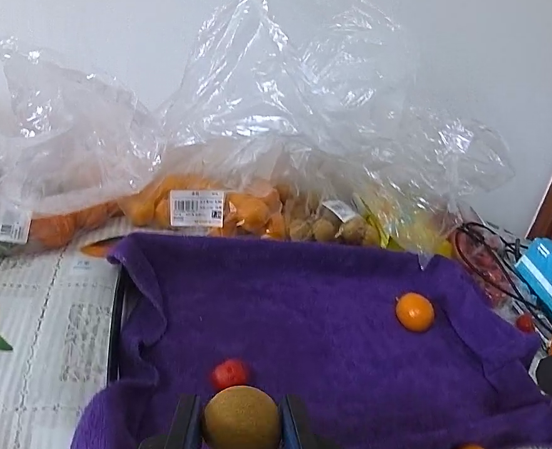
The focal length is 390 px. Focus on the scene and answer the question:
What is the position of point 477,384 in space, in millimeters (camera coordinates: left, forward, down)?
(-181, 283, 129)

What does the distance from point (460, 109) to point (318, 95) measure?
393mm

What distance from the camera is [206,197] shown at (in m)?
0.383

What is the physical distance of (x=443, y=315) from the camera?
35.8cm

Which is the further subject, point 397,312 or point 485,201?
point 485,201

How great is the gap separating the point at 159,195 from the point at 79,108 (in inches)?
5.63

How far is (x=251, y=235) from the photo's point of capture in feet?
1.292

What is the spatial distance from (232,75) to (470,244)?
14.14 inches

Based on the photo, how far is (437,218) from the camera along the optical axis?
0.327m

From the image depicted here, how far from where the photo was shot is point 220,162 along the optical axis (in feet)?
1.155

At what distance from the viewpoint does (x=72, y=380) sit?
0.684 ft

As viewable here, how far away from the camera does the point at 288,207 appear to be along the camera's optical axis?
0.411m

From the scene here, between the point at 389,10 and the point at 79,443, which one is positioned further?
the point at 389,10

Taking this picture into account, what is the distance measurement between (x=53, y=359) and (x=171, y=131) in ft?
0.599

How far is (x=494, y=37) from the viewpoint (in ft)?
1.523

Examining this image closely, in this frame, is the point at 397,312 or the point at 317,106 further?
the point at 397,312

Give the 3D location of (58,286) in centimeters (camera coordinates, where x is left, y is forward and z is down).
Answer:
(17.9, 27.9, 4.5)
